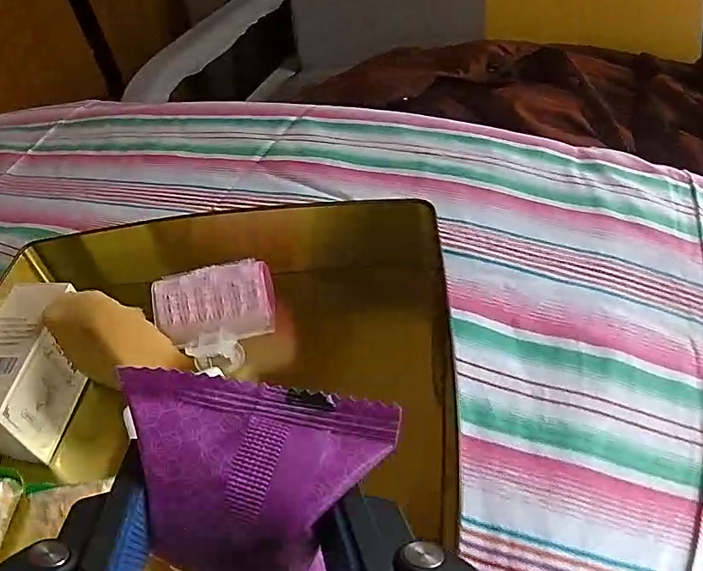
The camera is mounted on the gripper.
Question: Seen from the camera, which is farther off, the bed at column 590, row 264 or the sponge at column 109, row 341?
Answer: Looks like the bed.

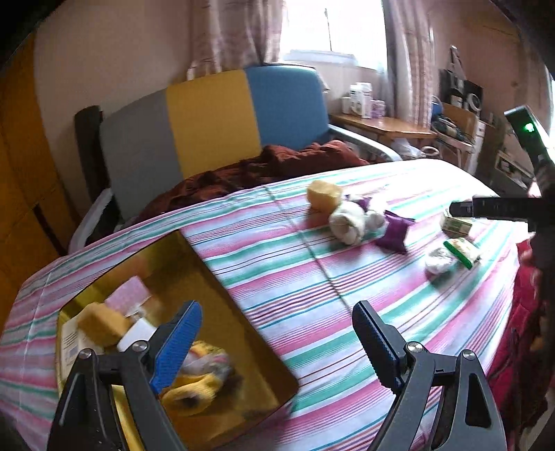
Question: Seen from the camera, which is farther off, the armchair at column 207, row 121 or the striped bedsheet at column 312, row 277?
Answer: Looks like the armchair.

